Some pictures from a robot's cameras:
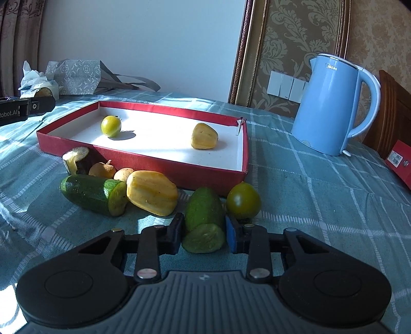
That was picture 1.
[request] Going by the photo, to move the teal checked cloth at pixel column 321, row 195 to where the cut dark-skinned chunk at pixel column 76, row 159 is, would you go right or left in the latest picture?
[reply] Left.
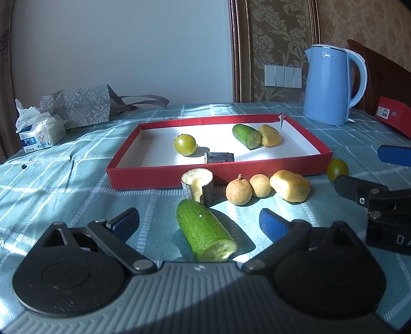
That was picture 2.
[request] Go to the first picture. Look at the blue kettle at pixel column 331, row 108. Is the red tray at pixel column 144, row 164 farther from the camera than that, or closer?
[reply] Closer.
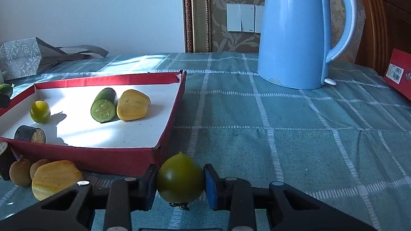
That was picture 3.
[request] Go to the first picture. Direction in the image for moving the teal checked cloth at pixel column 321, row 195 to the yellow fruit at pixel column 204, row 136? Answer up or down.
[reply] Up.
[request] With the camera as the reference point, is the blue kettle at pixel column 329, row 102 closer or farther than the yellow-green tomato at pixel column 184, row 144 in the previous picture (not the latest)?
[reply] Farther.
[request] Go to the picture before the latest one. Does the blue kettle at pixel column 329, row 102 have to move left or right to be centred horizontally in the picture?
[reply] Left.
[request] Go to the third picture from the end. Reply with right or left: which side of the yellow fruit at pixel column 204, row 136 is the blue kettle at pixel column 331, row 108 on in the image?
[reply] Right.
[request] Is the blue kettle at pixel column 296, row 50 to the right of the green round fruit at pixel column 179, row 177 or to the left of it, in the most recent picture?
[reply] Right.
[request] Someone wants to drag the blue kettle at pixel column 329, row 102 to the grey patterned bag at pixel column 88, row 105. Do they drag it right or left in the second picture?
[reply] Left.
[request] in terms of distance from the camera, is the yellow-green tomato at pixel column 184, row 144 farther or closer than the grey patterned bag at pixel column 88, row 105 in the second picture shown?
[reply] Closer.
